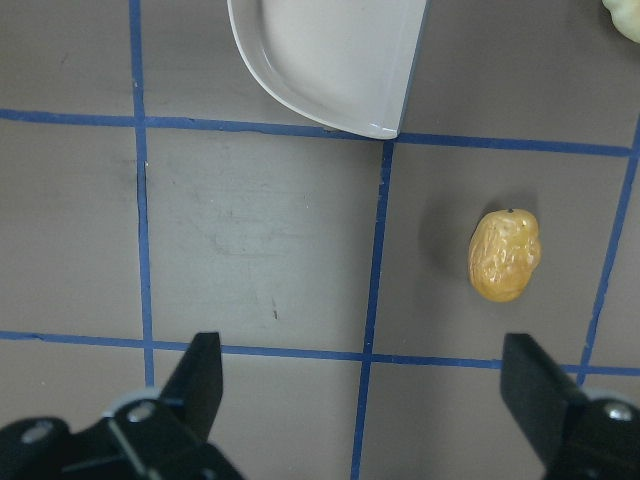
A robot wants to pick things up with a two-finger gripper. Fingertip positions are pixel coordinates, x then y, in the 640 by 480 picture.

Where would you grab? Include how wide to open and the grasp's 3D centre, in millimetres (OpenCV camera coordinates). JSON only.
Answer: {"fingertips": [[457, 249], [544, 253]], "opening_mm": 86, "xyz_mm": [173, 13, 452]}

